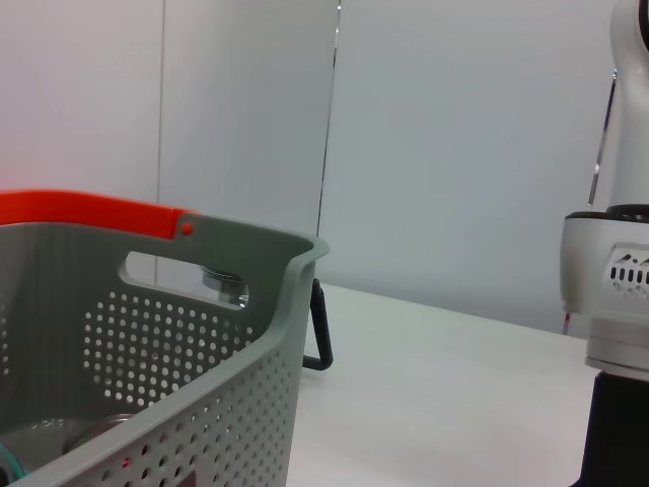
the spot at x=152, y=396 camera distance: 0.48 m.
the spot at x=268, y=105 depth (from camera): 0.79 m.
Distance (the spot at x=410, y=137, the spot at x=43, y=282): 0.60 m.
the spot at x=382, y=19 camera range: 0.91 m.
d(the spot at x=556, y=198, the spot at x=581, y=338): 0.21 m.
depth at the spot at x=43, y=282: 0.47 m.
